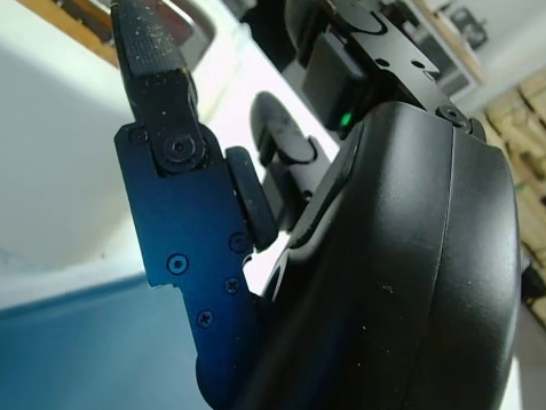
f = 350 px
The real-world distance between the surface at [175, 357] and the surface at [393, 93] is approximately 9.1 in.
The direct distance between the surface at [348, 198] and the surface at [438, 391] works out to 1.4 in.
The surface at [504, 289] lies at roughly 2.5 in from the camera.
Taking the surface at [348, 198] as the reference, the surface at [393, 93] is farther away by 1.2 in.
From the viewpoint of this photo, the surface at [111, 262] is 9.9 in away.
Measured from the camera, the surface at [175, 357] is 9.9 in away.
